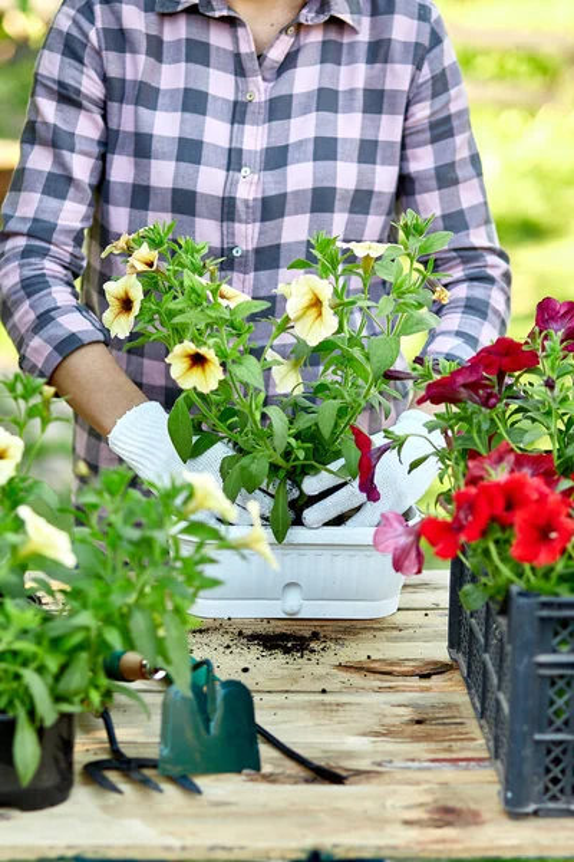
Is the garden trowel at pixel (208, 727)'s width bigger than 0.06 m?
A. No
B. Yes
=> B. Yes
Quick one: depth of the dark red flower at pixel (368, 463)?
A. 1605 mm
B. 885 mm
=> A. 1605 mm
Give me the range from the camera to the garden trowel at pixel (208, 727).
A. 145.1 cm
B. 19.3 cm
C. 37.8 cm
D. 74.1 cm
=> A. 145.1 cm
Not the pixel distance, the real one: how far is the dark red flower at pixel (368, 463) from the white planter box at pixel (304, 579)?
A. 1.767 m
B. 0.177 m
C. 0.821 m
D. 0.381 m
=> B. 0.177 m
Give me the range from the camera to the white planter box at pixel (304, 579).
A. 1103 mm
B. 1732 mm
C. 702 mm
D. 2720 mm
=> B. 1732 mm
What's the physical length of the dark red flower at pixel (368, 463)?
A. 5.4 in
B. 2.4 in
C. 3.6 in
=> B. 2.4 in
